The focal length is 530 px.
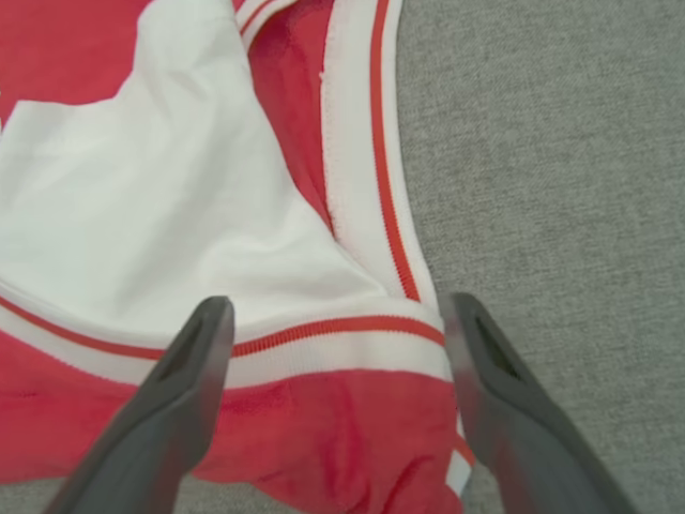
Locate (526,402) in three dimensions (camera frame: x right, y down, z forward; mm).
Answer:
(27, 21, 78)

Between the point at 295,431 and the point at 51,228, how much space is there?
3.42 inches

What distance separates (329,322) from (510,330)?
0.05m

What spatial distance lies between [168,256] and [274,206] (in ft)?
0.10

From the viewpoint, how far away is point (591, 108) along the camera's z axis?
0.482 ft

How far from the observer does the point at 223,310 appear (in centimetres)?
9.6

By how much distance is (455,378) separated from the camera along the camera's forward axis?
3.67 inches

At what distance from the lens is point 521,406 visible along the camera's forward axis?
0.254ft

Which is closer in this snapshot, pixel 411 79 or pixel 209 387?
pixel 209 387

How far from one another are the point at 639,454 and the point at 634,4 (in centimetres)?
12.3

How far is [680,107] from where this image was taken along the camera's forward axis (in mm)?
143

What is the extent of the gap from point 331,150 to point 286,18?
5.1cm

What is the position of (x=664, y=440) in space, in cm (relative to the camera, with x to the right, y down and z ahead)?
(7.4, 4.2, 12.2)

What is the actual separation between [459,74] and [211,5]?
0.07 meters

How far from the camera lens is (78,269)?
0.13 meters

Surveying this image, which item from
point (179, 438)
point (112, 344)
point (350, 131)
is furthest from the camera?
point (350, 131)

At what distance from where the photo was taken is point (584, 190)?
0.461 ft

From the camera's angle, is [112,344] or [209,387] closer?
[209,387]

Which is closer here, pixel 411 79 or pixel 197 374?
pixel 197 374

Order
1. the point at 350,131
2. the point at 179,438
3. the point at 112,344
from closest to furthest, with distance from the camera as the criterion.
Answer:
the point at 179,438 < the point at 112,344 < the point at 350,131

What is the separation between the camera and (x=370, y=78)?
16.0 centimetres

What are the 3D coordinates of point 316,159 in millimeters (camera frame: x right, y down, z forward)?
(-8, -29, 155)

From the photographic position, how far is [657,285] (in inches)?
5.16
